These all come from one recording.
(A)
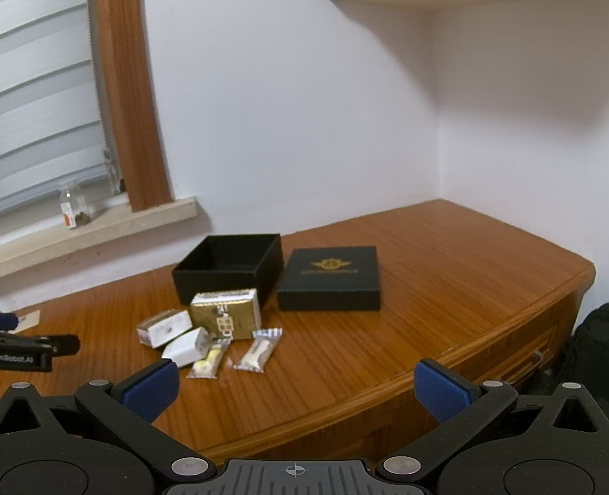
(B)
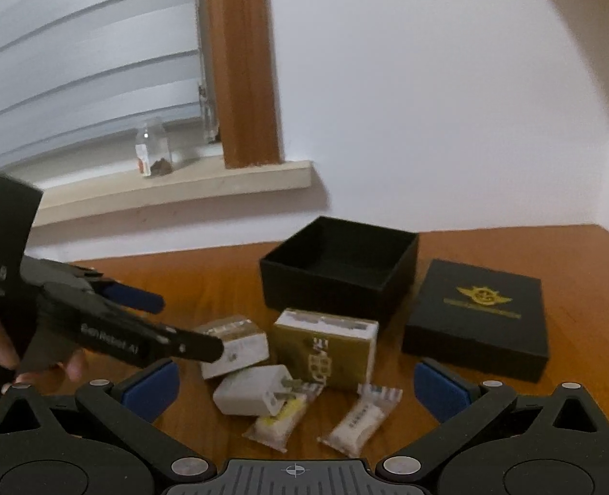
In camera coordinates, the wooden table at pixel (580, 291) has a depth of 35.2 centimetres.
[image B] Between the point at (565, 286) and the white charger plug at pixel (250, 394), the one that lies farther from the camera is the point at (565, 286).
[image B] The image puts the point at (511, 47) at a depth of 40.5 centimetres.
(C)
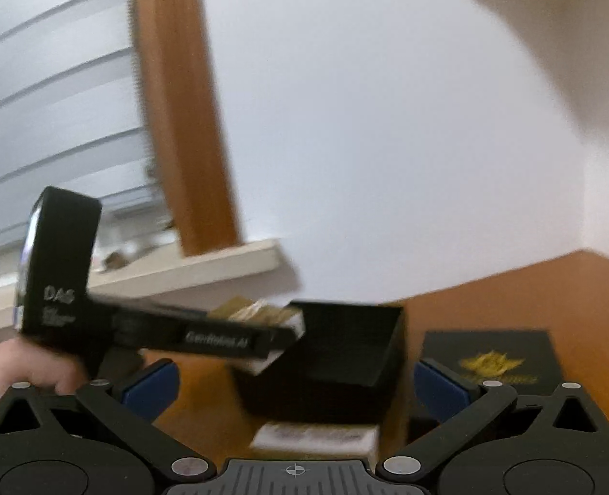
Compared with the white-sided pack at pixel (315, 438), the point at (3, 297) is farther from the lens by 19.2 centimetres.
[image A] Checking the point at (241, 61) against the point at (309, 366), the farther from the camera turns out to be the point at (241, 61).
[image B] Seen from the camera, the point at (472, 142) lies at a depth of 47.0 centimetres.
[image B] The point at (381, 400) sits 23.9 centimetres from the camera.
